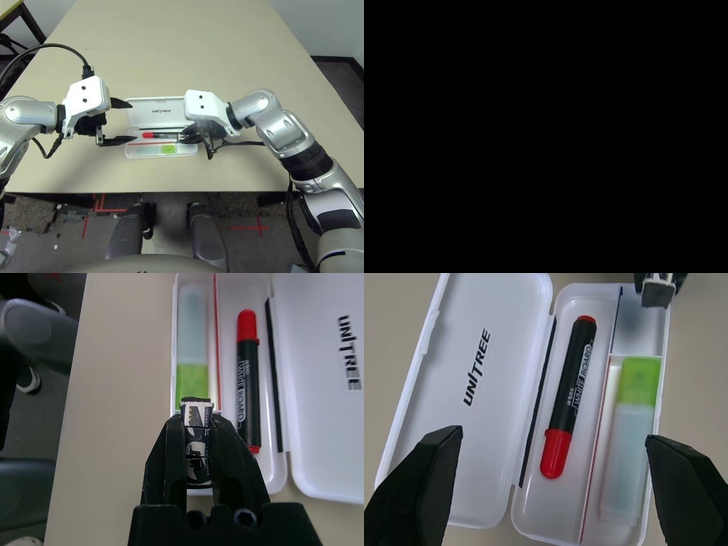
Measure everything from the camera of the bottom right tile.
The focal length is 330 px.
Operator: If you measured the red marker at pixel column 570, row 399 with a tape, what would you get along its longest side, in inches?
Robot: 5.0 in
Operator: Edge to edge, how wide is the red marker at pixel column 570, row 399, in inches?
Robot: 0.7 in
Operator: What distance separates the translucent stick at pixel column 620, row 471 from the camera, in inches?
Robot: 8.5 in
